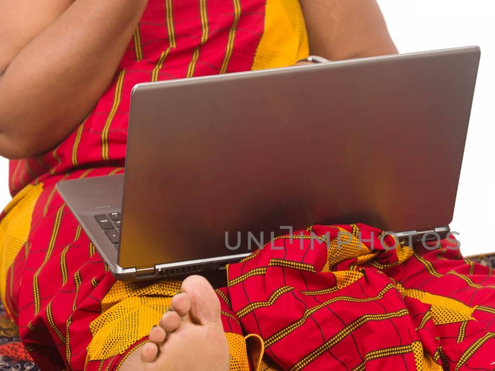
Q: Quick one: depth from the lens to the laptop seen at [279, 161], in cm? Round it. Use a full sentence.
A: The range from the camera to the laptop seen at [279, 161] is 137 centimeters.
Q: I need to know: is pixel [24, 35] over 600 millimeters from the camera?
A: yes
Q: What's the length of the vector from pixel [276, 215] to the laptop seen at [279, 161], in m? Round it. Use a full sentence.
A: Measured in 3D, the distance from pixel [276, 215] to the laptop seen at [279, 161] is 0.07 meters.
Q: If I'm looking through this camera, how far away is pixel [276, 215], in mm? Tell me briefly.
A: The range from the camera to pixel [276, 215] is 1414 millimeters.
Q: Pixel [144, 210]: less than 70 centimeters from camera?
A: no
